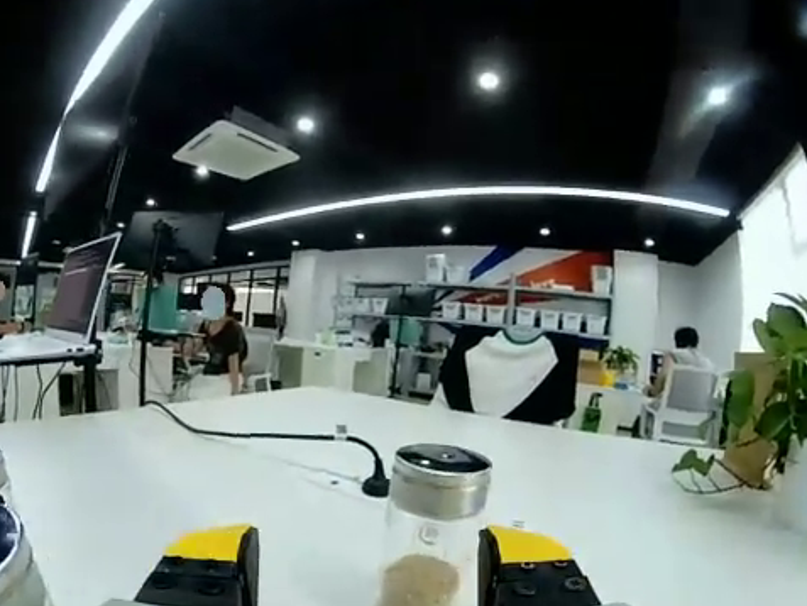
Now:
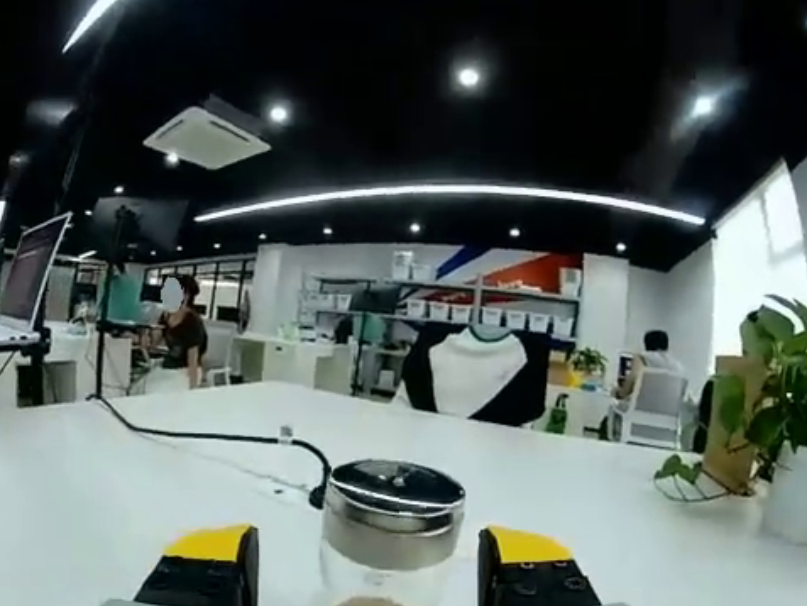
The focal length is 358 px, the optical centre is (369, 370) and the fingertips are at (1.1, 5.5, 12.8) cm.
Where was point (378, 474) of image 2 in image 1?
[428, 454]
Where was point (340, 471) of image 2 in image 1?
[400, 452]
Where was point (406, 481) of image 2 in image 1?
[450, 458]
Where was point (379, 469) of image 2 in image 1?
[430, 450]
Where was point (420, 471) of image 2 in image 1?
[460, 452]
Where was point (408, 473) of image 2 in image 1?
[452, 452]
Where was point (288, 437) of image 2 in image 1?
[343, 434]
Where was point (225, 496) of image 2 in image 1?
[288, 489]
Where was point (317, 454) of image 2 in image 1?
[369, 448]
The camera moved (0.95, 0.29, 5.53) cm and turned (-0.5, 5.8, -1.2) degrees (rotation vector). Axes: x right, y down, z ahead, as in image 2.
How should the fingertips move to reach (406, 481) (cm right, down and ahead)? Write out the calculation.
Same point in image 1: (450, 458)
Lens distortion: small
Corrected for the turn = (450, 458) rotated by (0.5, -5.8, 1.2) degrees = (411, 454)
Disparity in y = 454 - 481 = -27 px
Pixels from centre = 454 - 370 = 84 px
Depth = (focal length × move down - pixels from centre × move ahead) / disparity = (358 × 0.29 - 84 × 5.53) / (-27) = (103.82 - 464.52) / (-27) = -360.7 / (-27) = 13.4 cm
Right of the camera ≈ 1.5 cm
Down from the camera ≈ 4.3 cm
From the fingertips = (right, down, depth) - fingertips = (1.5, 4.3, 13.4) - (1.1, 5.5, 12.8) = (0.4, -1.2, 0.6) cm
Between the fingers? maybe
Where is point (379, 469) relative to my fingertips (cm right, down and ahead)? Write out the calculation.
Same point in image 1: (430, 450)
Lens distortion: small
Corrected for the turn = (430, 450) rotated by (0.5, -5.8, 1.2) degrees = (392, 447)
Disparity in y = 447 - 469 = -22 px
Pixels from centre = 447 - 370 = 77 px
Depth = (focal length × move down - pixels from centre × move ahead) / disparity = (358 × 0.29 - 77 × 5.53) / (-22) = (103.82 - 425.81) / (-22) = -321.99 / (-22) = 14.6 cm
Right of the camera ≈ 0.4 cm
Down from the camera ≈ 4.2 cm
From the fingertips = (right, down, depth) - fingertips = (0.4, 4.2, 14.6) - (1.1, 5.5, 12.8) = (-0.7, -1.3, 1.8) cm
Between the fingers? no
